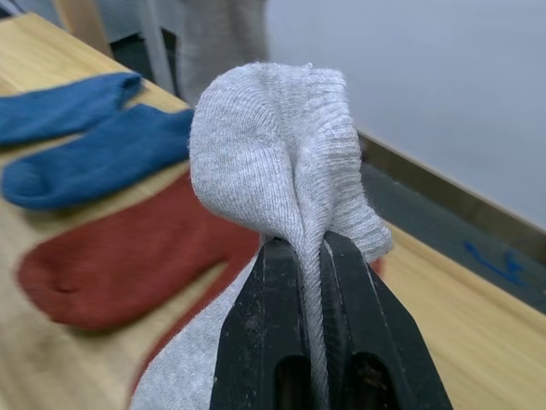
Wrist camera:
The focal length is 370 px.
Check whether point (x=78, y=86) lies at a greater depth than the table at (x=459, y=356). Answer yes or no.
Yes.
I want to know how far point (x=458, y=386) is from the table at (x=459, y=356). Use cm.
Approx. 1.7 cm.
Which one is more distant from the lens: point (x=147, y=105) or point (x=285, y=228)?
Point (x=147, y=105).
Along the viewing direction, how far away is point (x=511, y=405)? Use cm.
Approx. 18.8 cm.
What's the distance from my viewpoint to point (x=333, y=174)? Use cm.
Approx. 10.0 cm.
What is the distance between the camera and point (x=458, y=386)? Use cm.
Approx. 19.4 cm.
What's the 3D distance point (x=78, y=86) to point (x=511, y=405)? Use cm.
Approx. 43.4 cm.
